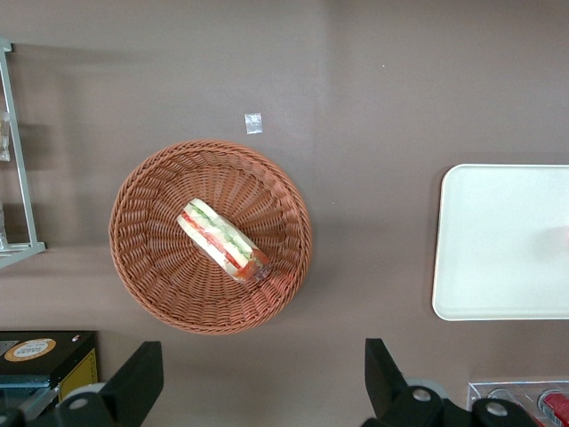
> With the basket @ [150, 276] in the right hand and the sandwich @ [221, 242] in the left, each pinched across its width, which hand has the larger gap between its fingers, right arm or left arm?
right arm
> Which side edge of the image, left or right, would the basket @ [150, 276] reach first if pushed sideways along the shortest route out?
left
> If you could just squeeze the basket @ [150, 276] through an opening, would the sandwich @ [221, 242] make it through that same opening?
yes
